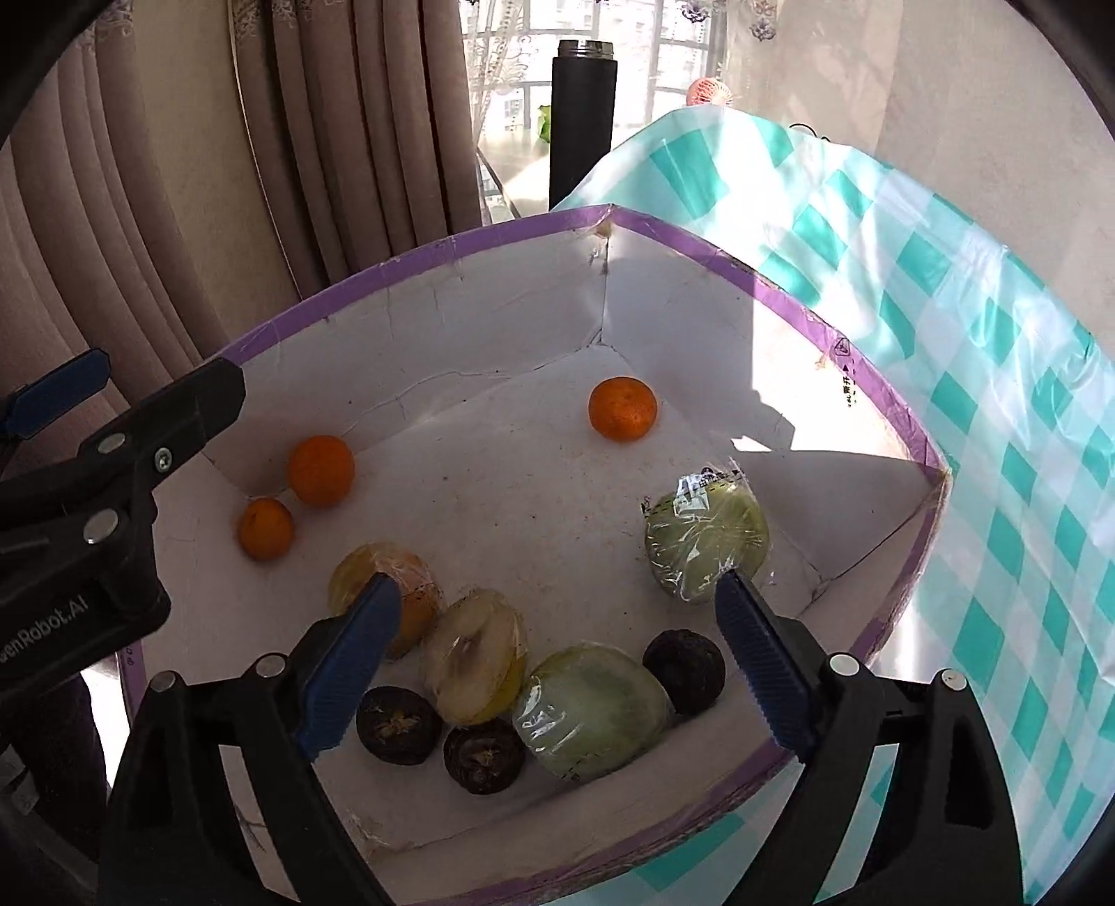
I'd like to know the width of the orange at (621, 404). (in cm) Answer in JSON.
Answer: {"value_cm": 4.2}
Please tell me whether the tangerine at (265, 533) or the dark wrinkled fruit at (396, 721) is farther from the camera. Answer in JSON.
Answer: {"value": "tangerine"}
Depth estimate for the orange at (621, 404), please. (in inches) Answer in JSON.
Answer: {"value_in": 9.8}
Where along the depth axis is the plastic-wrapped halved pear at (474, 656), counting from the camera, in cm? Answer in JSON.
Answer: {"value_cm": 17.1}
